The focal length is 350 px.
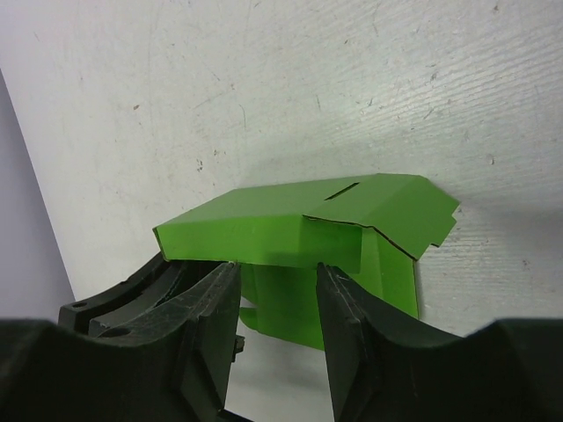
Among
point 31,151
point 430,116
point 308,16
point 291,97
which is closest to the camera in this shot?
point 430,116

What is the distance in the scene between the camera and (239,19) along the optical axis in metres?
0.246

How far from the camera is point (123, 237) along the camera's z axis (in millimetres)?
449

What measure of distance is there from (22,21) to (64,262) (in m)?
0.394

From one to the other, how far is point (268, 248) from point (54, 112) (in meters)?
0.488

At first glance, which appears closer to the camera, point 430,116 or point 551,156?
point 551,156

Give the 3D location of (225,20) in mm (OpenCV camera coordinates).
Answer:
(-40, -140, 254)

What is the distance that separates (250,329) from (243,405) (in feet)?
0.375

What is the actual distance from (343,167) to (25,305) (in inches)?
26.87

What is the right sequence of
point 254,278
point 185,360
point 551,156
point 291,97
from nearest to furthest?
point 185,360, point 551,156, point 291,97, point 254,278

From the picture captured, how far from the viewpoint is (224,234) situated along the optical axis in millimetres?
186

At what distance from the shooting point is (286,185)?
25.0cm

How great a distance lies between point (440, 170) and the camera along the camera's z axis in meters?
0.184

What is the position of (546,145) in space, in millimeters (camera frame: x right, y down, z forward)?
(120, -29, 153)

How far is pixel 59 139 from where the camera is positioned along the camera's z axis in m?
0.509

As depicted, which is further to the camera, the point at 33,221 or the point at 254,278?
the point at 33,221

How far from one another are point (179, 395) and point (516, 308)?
178 millimetres

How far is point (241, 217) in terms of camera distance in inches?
7.00

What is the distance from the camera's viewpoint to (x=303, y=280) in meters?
0.255

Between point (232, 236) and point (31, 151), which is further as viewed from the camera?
point (31, 151)

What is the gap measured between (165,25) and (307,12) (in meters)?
0.150

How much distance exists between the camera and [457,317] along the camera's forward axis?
197 millimetres

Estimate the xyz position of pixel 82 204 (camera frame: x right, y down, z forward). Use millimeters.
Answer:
(-294, -8, 512)
